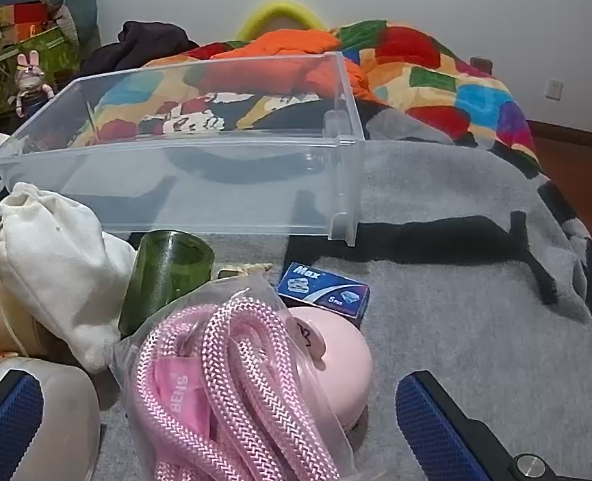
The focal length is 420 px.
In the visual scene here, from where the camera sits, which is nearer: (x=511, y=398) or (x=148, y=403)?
(x=148, y=403)

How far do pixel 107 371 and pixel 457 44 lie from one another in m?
1.94

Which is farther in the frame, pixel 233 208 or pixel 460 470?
pixel 233 208

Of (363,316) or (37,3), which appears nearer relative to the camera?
(363,316)

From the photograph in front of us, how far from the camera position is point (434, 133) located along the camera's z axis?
1.870 ft

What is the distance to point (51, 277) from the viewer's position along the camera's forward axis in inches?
6.50

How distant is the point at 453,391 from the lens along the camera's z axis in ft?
0.65

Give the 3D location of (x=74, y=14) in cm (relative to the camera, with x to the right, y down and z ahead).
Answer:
(-94.1, -104.2, 152.0)

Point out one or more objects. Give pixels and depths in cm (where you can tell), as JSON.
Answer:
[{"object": "green glass", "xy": [166, 275]}, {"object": "small blue box", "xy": [324, 286], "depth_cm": 23.9}, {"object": "clear plastic bin", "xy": [197, 186]}, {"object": "pink rounded case", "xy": [334, 358], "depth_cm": 16.7}]

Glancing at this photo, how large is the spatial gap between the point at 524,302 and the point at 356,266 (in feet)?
0.37

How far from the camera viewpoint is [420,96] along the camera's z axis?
74.2 centimetres

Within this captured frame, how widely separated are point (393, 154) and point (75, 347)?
0.901 feet

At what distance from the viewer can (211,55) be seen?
3.291 ft

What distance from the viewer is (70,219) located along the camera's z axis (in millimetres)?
194

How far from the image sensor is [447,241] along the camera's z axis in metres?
0.28

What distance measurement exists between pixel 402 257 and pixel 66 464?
0.728 ft

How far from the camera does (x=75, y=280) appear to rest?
0.17 m

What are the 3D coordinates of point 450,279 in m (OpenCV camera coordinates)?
(0.098, 0.023, 0.254)
